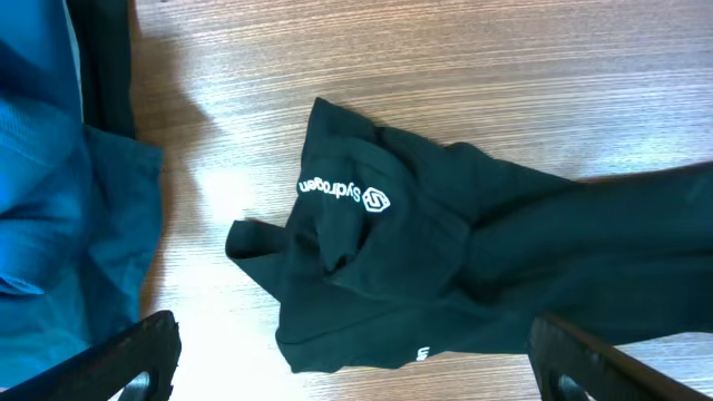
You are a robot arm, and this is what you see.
Please say distance from gripper finger tip until the fabric at (441, 243). 7.8 inches
